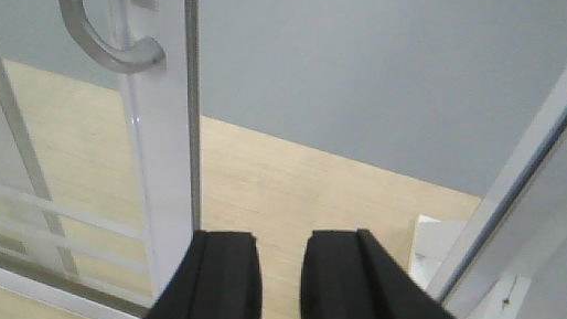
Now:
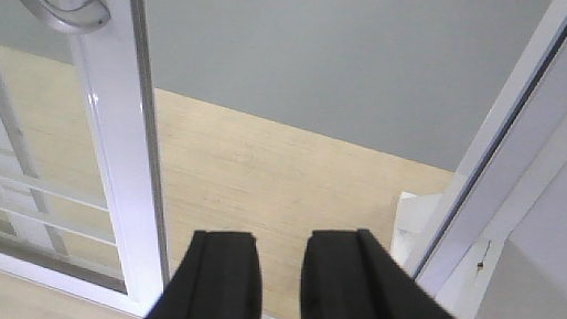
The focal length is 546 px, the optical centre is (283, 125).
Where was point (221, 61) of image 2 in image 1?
[236, 79]
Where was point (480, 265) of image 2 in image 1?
[505, 301]
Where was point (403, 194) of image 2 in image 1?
[421, 218]
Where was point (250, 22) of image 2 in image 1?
[267, 40]
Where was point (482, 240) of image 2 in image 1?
[509, 274]
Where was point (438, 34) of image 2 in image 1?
[457, 54]
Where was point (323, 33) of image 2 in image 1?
[340, 52]
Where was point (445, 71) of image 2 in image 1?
[464, 91]
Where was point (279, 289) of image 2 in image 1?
[292, 315]
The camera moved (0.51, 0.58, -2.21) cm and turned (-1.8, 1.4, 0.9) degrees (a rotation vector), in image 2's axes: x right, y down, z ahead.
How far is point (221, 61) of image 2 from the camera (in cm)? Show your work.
In image 1: (236, 79)
Lens distortion: small
With the camera's turn undone = (236, 79) rotated by (1.8, -1.4, -0.9) degrees = (222, 62)
Shift in x = 222 - 221 = 1 px, too small to triangulate
Estimated depth: about 163.3 cm
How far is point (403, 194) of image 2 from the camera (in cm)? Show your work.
In image 1: (421, 218)
Lens distortion: small
With the camera's turn undone = (421, 218) rotated by (1.8, -1.4, -0.9) degrees = (408, 198)
Shift in x = 408 - 403 = 5 px, too small to triangulate
Estimated depth: about 133.7 cm
